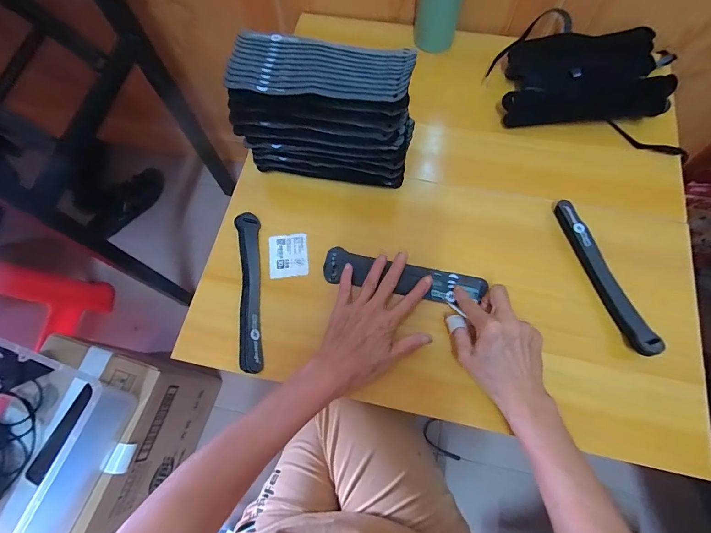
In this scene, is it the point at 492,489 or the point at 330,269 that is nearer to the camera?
the point at 330,269

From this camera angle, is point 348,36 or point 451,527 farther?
point 348,36

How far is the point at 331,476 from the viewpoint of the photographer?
1.490 ft

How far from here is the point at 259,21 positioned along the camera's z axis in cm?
71.8

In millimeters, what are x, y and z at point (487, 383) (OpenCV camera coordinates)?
(133, 118, 365)

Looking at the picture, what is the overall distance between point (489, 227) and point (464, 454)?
57.8cm

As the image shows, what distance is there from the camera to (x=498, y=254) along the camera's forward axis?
522 millimetres

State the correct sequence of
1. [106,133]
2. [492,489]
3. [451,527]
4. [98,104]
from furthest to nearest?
[106,133] → [492,489] → [98,104] → [451,527]

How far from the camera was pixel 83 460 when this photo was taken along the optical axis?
556 mm

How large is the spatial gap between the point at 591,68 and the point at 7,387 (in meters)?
1.071

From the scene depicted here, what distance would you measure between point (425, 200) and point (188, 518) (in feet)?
1.473

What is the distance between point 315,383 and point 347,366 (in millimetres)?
38

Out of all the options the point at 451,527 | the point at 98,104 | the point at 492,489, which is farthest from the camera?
the point at 492,489

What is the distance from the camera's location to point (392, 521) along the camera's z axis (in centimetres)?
41.5

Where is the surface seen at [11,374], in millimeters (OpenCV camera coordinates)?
(-601, 189, 636)

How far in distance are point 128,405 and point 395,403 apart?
1.541 feet

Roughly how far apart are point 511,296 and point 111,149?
3.918ft

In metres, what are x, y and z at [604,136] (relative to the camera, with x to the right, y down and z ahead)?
(0.359, -0.188, 0.526)

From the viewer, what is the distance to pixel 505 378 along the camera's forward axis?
14.09 inches

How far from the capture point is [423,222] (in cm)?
53.8

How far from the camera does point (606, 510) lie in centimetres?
29.5

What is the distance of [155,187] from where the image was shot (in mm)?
1289

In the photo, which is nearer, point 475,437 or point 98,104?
point 98,104
